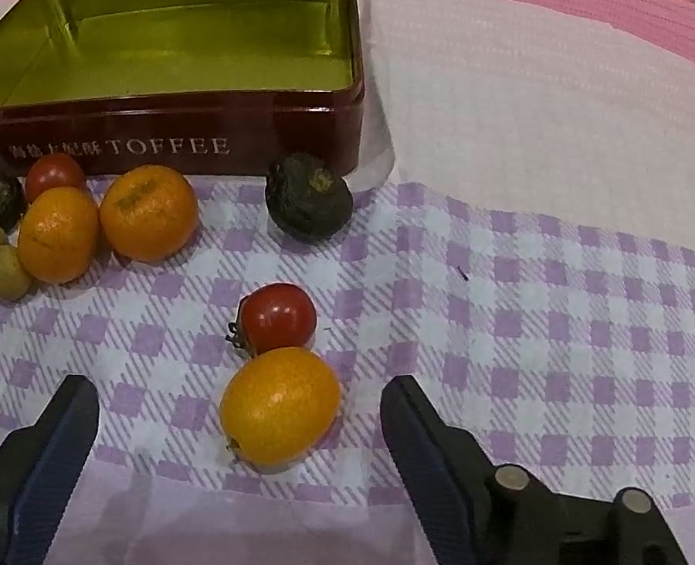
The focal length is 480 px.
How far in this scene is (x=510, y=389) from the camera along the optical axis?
18.5 centimetres

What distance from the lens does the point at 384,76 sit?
0.272 metres

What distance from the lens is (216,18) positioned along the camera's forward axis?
299 millimetres

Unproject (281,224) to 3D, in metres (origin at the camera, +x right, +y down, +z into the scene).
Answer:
(-0.027, -0.024, 0.194)

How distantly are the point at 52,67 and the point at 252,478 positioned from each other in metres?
0.307

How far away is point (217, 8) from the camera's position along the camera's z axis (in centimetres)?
30.6

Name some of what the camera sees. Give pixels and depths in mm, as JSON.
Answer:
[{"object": "checked cloth", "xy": [589, 289], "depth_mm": 211}, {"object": "tomato", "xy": [278, 318], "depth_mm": 165}, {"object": "orange", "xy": [280, 406], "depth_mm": 143}, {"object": "dark red toffee tin", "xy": [164, 146], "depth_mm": 206}]

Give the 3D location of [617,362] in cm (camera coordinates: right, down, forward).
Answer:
(12.7, 3.7, 19.4)

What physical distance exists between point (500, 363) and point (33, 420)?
7.60 inches

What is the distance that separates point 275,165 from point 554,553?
17.3cm

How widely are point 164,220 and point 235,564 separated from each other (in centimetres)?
13.5

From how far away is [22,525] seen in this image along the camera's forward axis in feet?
0.192

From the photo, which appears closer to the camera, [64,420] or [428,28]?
[64,420]

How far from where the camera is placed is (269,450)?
144 mm

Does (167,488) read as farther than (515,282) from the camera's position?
No

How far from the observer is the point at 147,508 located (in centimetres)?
14.9

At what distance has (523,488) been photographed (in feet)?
0.258

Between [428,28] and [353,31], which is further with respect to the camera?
[428,28]
